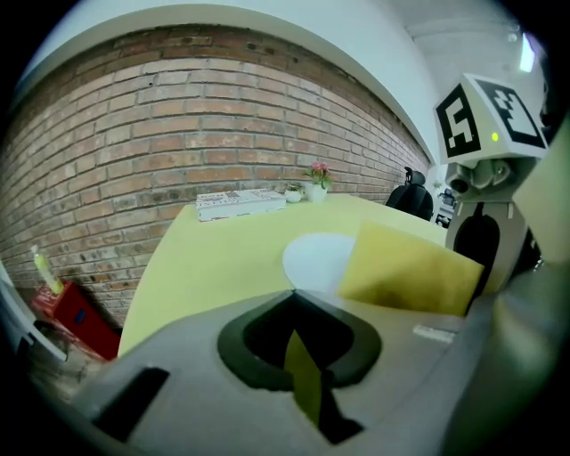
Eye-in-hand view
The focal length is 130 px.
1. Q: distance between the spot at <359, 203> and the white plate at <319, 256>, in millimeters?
462 millimeters
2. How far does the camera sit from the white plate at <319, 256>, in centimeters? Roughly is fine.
19 centimeters
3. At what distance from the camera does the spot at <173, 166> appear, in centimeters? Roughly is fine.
34 centimeters
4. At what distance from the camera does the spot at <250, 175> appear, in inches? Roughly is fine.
19 inches
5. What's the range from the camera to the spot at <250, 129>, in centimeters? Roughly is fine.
42 centimeters
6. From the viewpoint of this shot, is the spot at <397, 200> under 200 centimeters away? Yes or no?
yes
